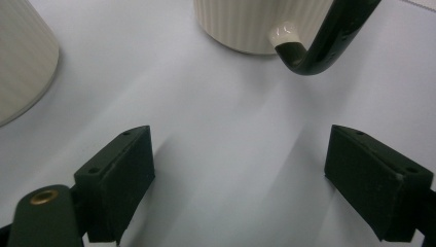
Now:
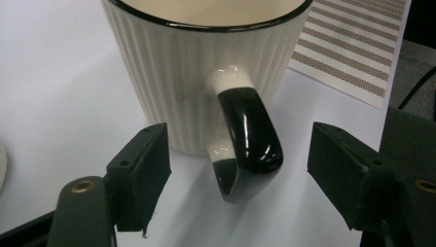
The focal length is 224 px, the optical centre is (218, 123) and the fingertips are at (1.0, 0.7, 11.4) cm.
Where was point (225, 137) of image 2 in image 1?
[291, 16]
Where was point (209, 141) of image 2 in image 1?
[272, 26]
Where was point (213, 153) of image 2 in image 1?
[275, 36]
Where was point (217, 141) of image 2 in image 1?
[280, 24]
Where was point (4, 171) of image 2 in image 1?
[56, 63]
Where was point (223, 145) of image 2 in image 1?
[286, 27]
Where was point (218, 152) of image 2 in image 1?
[281, 35]
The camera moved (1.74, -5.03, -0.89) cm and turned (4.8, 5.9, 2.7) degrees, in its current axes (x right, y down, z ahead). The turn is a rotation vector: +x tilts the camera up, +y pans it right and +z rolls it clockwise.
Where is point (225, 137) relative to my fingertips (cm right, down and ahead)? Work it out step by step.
In image 1: (291, 16)
Lens distortion: small
Without the rotation = (291, 16) rotated by (-4.8, -5.9, -2.7) degrees = (260, 38)
Parallax in y = 38 - 137 = -99 px
Pixels from centre = 38 - 123 = -85 px
Depth = (focal length * move down - pixels from centre * move ahead) / parallax = (224 * (-5.03) - (-85) * (-0.89)) / (-99) = (-1126.72 - 75.65) / (-99) = -1202.37 / (-99) = 12.1 cm
Right of the camera = (x - centre x) * depth / focal length = (225 - 218) * 12.1 / 224 = 0.4 cm
Down from the camera = (y - centre y) * depth / focal length = (137 - 123) * 12.1 / 224 = 0.8 cm
From the fingertips = (right, down, depth) - fingertips = (0.4, 0.8, 12.1) - (1.0, 0.7, 11.4) = (-0.6, 0.1, 0.7) cm
Is that point where the fingertips would close? maybe
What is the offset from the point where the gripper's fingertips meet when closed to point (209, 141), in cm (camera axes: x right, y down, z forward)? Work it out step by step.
In image 1: (272, 26)
Lens distortion: small
Without the rotation = (272, 26) rotated by (-4.8, -5.9, -2.7) degrees = (243, 47)
Parallax in y = 47 - 141 = -94 px
Pixels from centre = 47 - 123 = -76 px
Depth = (focal length * move down - pixels from centre * move ahead) / parallax = (224 * (-5.03) - (-76) * (-0.89)) / (-94) = (-1126.72 - 67.64) / (-94) = -1194.36 / (-94) = 12.7 cm
Right of the camera = (x - centre x) * depth / focal length = (209 - 218) * 12.7 / 224 = -0.5 cm
Down from the camera = (y - centre y) * depth / focal length = (141 - 123) * 12.7 / 224 = 1.0 cm
From the fingertips = (right, down, depth) - fingertips = (-0.5, 1.0, 12.7) - (1.0, 0.7, 11.4) = (-1.5, 0.3, 1.3) cm
Is that point where the fingertips would close? maybe
